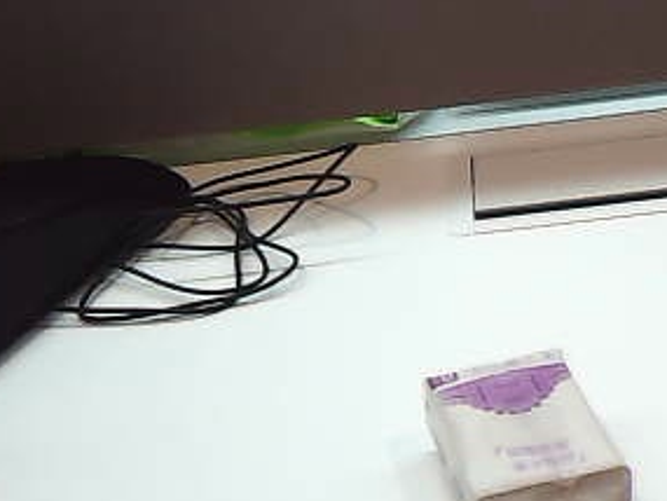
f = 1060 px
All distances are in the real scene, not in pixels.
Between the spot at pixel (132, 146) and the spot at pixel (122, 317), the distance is 193 millimetres.
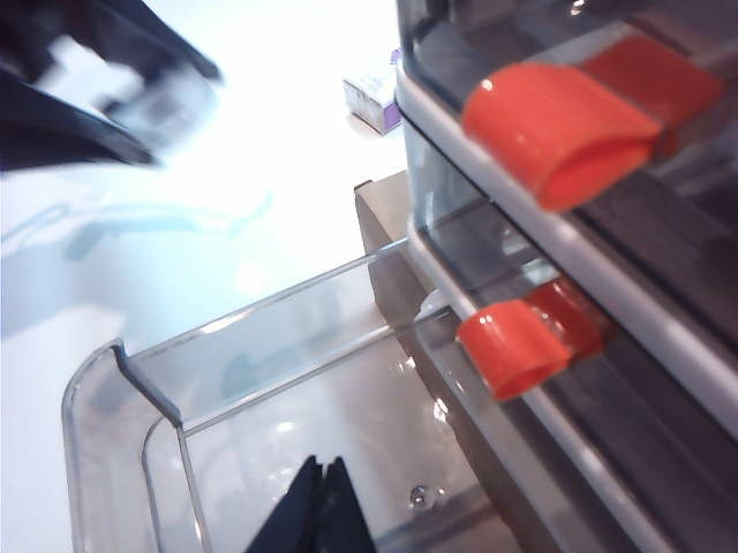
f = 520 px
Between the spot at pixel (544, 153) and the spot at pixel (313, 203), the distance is 321 millimetres.
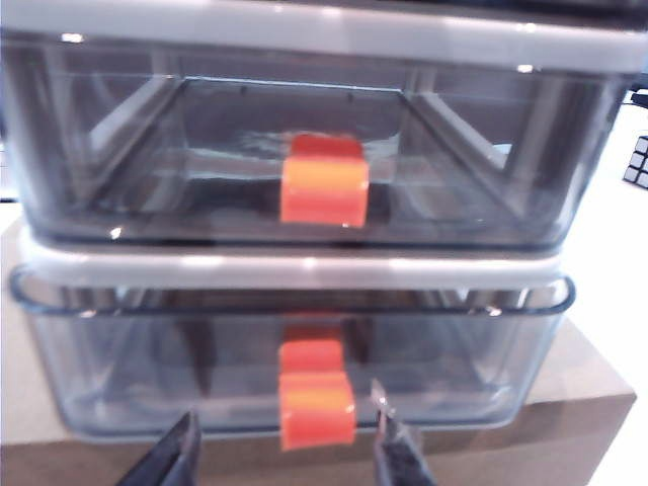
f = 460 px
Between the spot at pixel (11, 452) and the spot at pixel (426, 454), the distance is 124 millimetres.
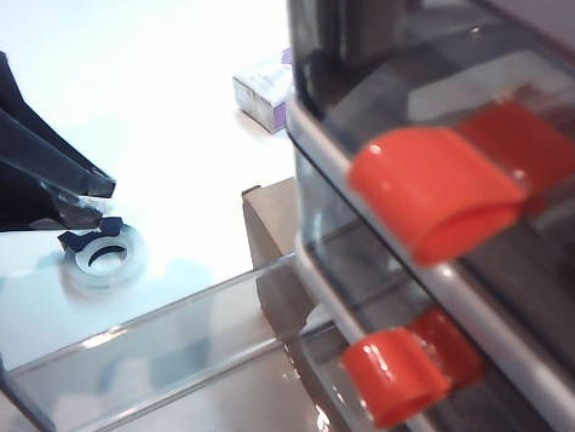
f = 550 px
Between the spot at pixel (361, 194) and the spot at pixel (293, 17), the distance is 51 millimetres.
